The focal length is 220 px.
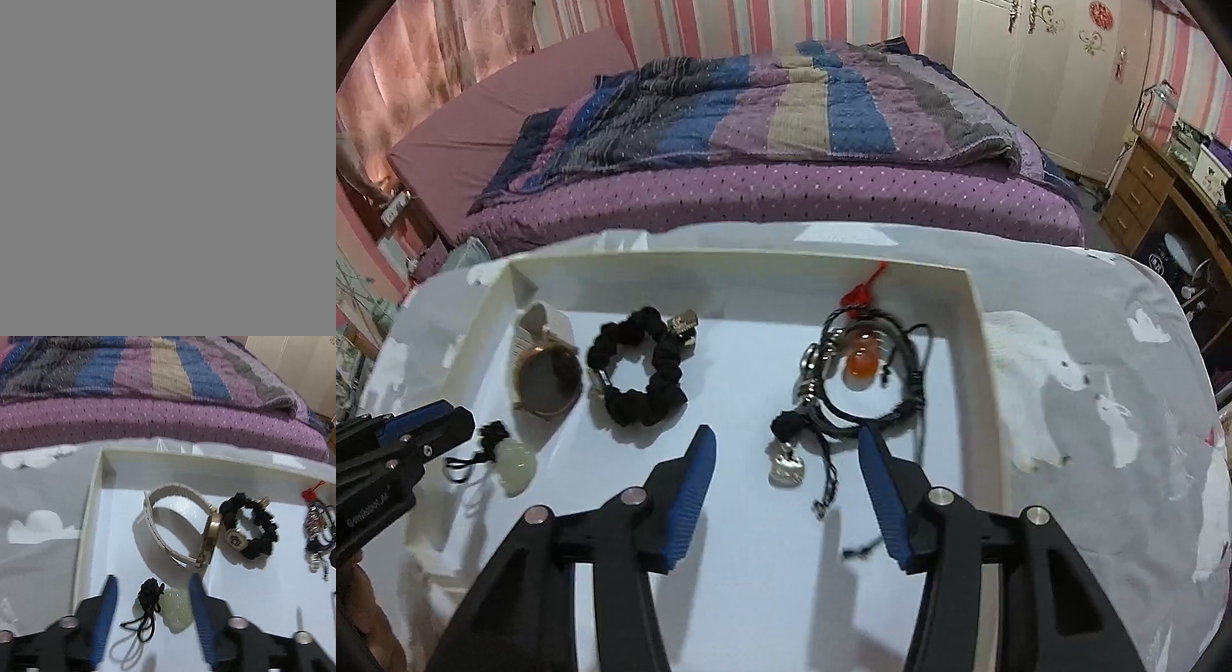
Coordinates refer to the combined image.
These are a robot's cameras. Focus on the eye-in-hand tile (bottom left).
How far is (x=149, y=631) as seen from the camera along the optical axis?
0.497ft

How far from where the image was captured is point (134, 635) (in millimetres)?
148

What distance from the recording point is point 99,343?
1067mm

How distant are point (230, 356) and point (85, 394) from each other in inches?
40.45

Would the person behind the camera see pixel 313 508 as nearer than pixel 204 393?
Yes

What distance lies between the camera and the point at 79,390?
770 mm

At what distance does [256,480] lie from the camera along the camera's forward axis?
0.778ft

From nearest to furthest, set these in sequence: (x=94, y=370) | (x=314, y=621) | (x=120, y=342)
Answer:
(x=314, y=621) < (x=94, y=370) < (x=120, y=342)

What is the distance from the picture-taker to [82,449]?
0.245m

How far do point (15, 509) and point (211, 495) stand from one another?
205mm

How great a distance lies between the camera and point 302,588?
191mm

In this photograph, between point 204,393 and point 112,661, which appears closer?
point 112,661

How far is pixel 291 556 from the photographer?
21.1 centimetres

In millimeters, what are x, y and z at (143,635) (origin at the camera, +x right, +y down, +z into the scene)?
(-17, 99, 149)

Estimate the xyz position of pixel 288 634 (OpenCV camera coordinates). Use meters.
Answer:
(0.116, 0.118, 0.163)

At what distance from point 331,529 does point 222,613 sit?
251 mm

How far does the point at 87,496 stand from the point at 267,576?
0.628 ft
